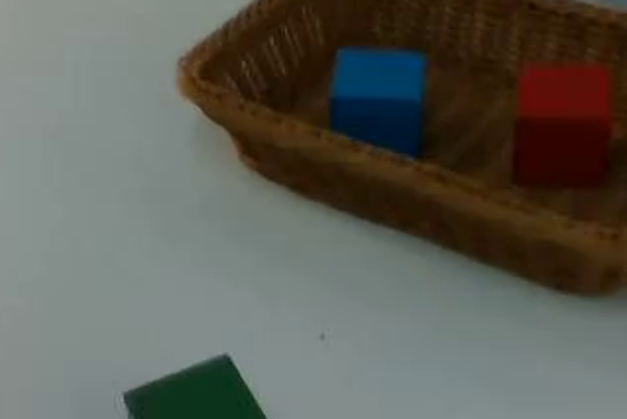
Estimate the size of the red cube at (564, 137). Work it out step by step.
Actual span ≈ 6.5 cm
Endpoints: (564, 65), (564, 185)
Span in the image = 185 − 65 = 120 px
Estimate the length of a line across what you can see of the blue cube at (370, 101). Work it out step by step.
Actual span ≈ 4.9 cm
Endpoints: (330, 99), (421, 104)
Span in the image = √((421 − 330)² + (104 − 99)²) = 91 px
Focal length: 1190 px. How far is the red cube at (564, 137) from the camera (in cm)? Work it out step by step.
Distance from the camera = focal length × actual span ÷ span in the image = 1190 × 6.5 ÷ 120 = 64.5 cm
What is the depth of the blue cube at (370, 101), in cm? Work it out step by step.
Distance from the camera = focal length × actual span ÷ span in the image = 1190 × 4.9 ÷ 91 = 64.1 cm
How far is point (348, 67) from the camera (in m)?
0.67
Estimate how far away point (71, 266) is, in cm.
64.8
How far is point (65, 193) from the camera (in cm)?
69.7
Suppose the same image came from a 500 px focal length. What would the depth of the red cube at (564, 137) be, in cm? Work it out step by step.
Distance from the camera = focal length × actual span ÷ span in the image = 500 × 6.5 ÷ 120 = 27.1 cm
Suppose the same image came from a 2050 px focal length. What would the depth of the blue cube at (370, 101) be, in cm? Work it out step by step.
Distance from the camera = focal length × actual span ÷ span in the image = 2050 × 4.9 ÷ 91 = 110.4 cm
